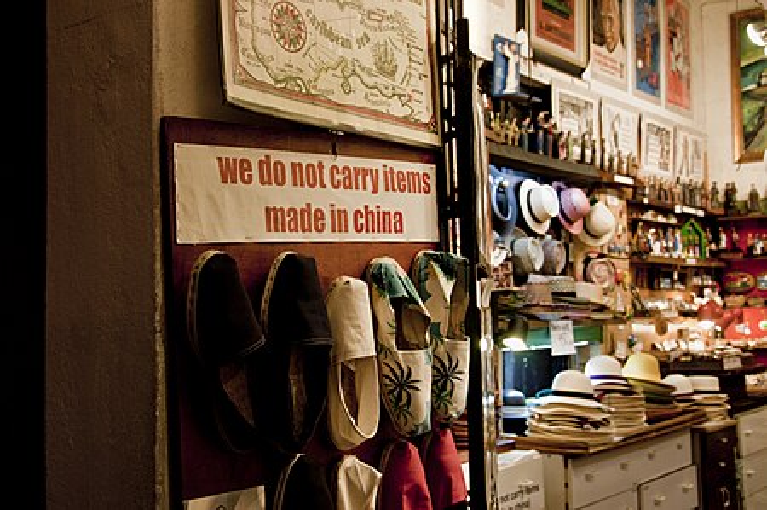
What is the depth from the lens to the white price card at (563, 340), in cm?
495.7
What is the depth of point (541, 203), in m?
4.969
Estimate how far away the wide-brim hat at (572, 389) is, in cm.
423.8
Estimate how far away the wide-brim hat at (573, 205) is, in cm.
542.6
